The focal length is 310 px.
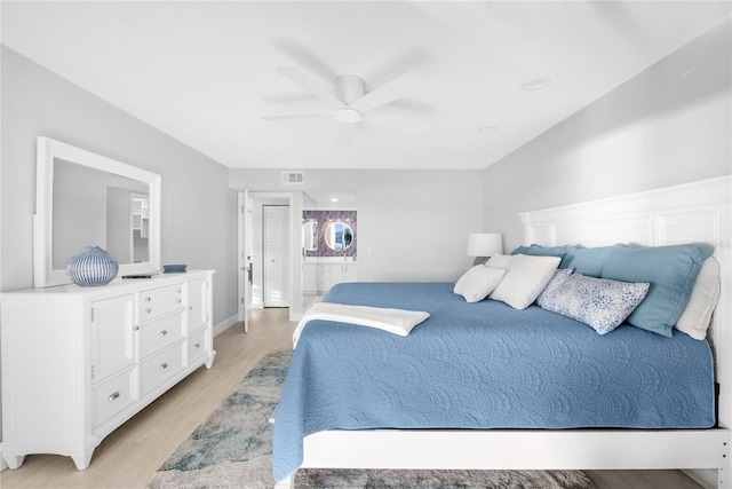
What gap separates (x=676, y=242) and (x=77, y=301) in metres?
3.38

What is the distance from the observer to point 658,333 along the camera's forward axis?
155cm

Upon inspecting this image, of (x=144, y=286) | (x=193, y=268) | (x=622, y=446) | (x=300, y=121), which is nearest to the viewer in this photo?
(x=622, y=446)

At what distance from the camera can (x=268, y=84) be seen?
86.6 inches

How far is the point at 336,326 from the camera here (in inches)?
68.1

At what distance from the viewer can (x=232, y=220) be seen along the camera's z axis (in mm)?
4852

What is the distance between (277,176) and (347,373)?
151 inches

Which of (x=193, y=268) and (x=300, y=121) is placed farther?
(x=193, y=268)

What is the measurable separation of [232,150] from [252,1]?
2.63 m

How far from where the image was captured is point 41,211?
195 centimetres

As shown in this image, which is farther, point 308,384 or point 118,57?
point 118,57

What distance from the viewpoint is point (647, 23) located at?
1.60 m

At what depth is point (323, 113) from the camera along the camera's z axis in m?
2.29

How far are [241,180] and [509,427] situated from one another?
14.9ft

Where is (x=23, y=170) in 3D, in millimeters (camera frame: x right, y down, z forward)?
(-2071, -449, 1891)

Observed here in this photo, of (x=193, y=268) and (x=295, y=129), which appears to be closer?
(x=295, y=129)

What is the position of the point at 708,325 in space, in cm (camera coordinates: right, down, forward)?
(175, 42, 160)

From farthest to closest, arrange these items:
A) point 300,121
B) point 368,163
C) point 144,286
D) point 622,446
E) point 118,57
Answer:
point 368,163
point 300,121
point 144,286
point 118,57
point 622,446

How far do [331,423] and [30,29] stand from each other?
2.55 meters

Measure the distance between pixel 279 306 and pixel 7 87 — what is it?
4669 millimetres

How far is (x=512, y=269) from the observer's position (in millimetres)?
2420

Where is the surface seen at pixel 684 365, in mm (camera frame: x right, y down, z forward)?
(1541, 586, 1513)

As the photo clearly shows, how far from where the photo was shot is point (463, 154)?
4.00 metres
